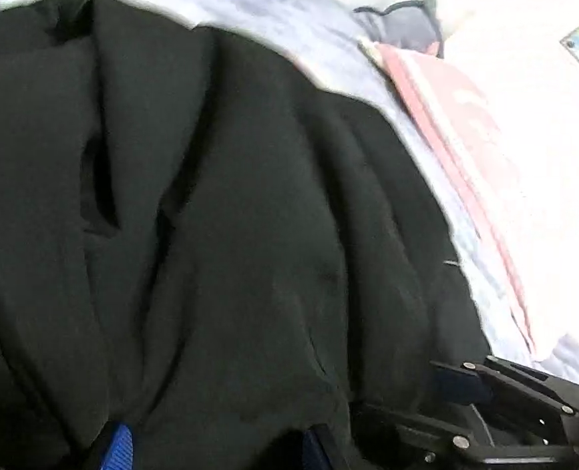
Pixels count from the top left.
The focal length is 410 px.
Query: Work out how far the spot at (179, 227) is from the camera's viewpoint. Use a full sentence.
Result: The spot at (179, 227) appears at a camera distance of 13.5 centimetres.
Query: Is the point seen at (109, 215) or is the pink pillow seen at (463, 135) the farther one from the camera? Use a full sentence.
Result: Of the two, the point seen at (109, 215) and the pink pillow seen at (463, 135), the farther is the pink pillow.
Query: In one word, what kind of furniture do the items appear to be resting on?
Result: Bed
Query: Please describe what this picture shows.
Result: A rumpled piece of black fabric lies in front of a pink and white cushion on a pale bluish-grey surface, with part of a black gripper visible at the lower right.
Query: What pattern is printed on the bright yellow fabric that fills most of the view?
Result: The fabric that fills most of the view is black, not bright yellow, and it appears plain.
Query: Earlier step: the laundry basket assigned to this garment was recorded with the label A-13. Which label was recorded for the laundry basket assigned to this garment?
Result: Label A-13
